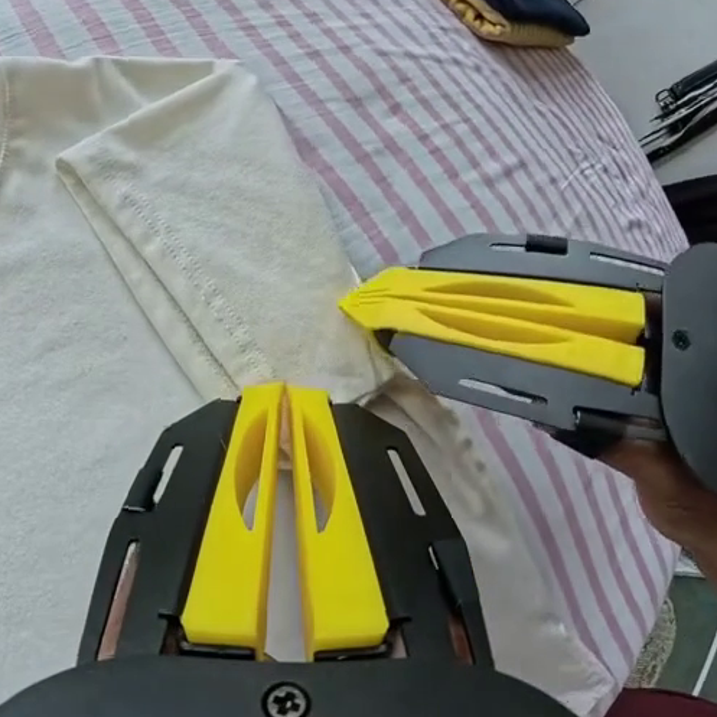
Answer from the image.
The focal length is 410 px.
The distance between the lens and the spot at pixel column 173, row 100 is 210 mm.
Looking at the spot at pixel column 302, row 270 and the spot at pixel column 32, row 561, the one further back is the spot at pixel column 302, row 270.
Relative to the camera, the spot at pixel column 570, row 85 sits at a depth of 573 mm.
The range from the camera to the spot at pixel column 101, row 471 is 158 mm.
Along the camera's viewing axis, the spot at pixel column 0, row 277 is 147 mm out.
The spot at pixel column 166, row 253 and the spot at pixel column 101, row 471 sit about 117 mm from each other.
